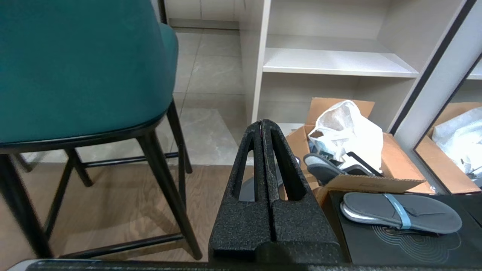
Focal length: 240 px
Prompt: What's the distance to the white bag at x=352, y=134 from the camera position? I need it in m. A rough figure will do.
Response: Close to 0.85 m.

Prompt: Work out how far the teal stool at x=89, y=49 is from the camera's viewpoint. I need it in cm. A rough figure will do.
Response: About 28 cm.

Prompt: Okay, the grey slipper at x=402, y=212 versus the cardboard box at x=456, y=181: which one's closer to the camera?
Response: The grey slipper is nearer the lens.

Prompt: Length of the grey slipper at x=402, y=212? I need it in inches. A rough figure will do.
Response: 12 in, roughly.

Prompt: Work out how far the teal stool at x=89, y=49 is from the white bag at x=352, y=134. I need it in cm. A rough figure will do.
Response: 81 cm or so.

